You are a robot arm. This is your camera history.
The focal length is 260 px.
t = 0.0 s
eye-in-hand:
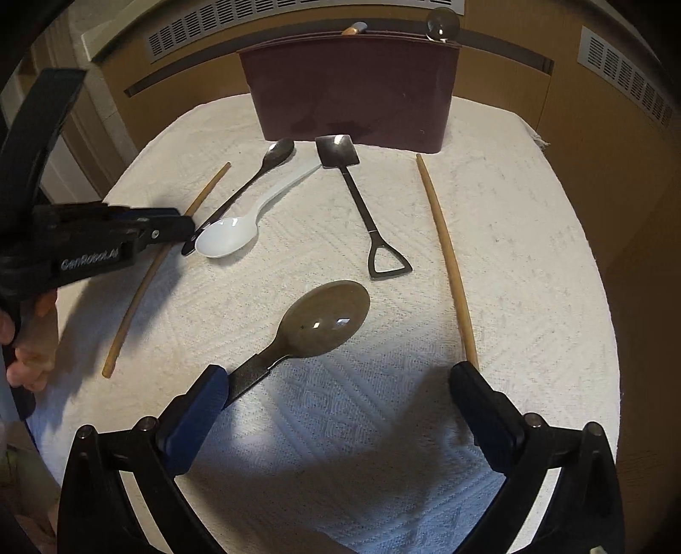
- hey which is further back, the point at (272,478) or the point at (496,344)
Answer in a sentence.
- The point at (496,344) sits farther back.
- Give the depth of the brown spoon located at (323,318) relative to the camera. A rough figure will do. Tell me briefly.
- Around 5 in.
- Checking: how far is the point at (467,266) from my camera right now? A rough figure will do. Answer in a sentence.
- The camera is 5 in from the point at (467,266).
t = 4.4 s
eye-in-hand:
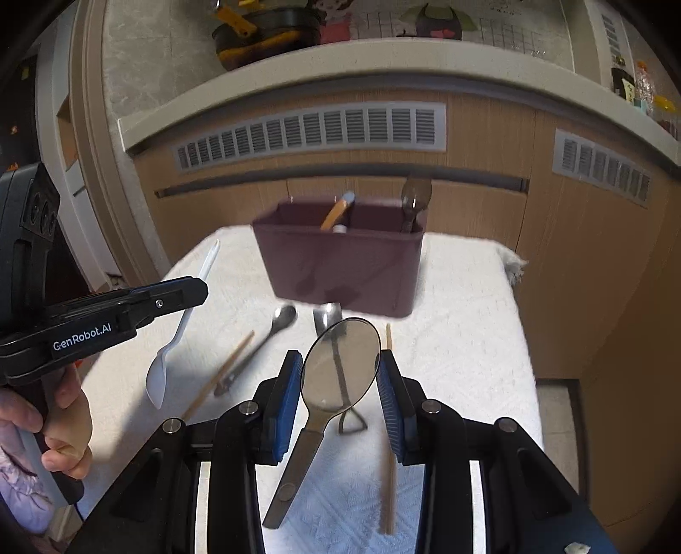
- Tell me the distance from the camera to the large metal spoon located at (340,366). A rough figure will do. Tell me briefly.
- Somewhere near 5 in.
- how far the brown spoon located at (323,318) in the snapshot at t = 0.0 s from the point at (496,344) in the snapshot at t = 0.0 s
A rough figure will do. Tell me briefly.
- 3 in
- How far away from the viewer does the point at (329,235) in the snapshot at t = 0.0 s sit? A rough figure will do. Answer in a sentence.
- I'd say 6 in.
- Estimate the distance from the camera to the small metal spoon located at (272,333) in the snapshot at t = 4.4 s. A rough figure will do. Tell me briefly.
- Maybe 11 in.
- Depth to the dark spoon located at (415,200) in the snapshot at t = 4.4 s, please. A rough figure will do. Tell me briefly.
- Roughly 10 in from the viewpoint.
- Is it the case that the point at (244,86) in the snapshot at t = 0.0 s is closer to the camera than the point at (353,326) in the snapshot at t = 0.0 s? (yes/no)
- no
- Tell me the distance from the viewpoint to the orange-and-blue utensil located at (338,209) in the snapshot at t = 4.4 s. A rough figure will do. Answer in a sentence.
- I'd say 11 in.
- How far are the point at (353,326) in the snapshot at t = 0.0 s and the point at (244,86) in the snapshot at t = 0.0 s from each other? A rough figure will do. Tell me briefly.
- roughly 19 in
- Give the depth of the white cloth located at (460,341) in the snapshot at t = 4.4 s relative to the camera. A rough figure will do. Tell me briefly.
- Depth: 10 in.
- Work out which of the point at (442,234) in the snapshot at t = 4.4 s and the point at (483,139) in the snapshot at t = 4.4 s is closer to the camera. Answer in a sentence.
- I'd say the point at (483,139) in the snapshot at t = 4.4 s.
